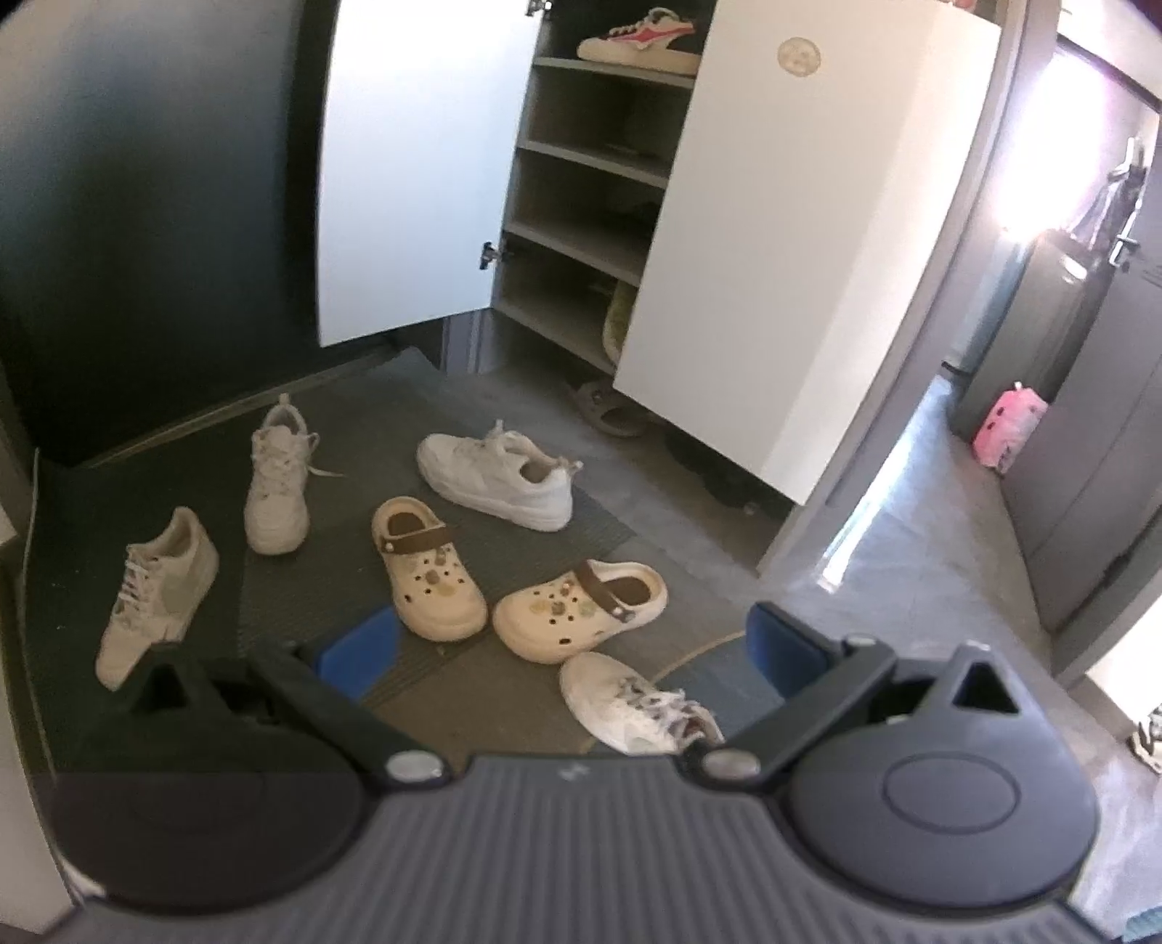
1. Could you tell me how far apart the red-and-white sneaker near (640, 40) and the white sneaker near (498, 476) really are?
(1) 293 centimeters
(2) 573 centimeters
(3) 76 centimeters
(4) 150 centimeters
3
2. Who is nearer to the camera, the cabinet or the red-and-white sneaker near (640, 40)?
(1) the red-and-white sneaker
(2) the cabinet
1
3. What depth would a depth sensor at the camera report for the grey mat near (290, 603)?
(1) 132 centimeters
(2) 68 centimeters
2
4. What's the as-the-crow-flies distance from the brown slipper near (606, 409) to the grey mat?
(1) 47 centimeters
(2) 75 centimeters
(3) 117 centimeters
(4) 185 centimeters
2
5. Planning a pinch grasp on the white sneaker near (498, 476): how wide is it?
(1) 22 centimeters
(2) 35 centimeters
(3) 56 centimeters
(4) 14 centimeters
4
